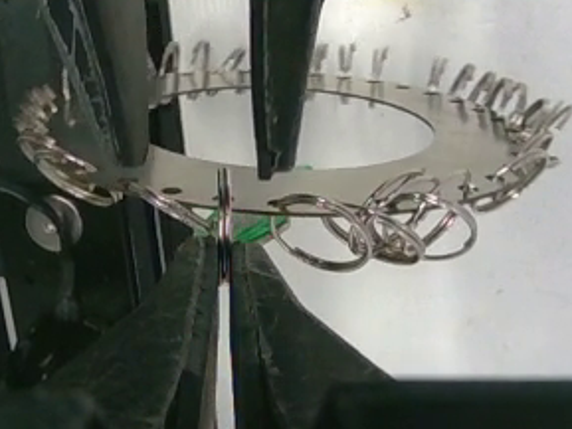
Relative to the point at (190, 174), the point at (58, 341) is further back by 22 cm.
The camera sees the point at (495, 230) at a depth of 37 cm.
Of the point at (531, 263) and the point at (280, 89), the camera is closer to the point at (280, 89).
The straight-line distance between the point at (495, 230) and the point at (470, 8) is 10 cm.
In the real scene, the point at (58, 341) and the point at (238, 161) are separated by 12 cm, point to point.
Measured from the camera, the point at (470, 8) is 34 cm away.
